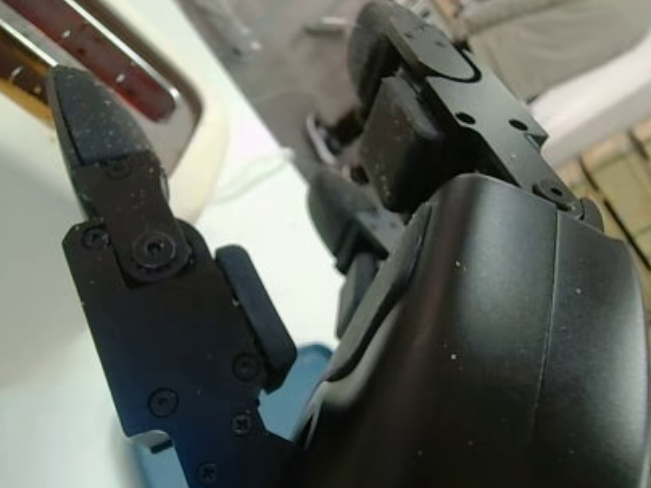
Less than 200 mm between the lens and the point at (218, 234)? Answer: no
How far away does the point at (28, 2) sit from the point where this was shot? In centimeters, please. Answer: around 19.2 cm
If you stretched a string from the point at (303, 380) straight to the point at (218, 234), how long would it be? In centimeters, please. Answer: around 15.9 cm
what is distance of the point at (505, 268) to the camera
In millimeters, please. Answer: around 66 mm
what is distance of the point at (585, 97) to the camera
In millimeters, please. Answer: around 3273 mm
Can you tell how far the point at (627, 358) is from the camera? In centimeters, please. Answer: around 6.3 cm
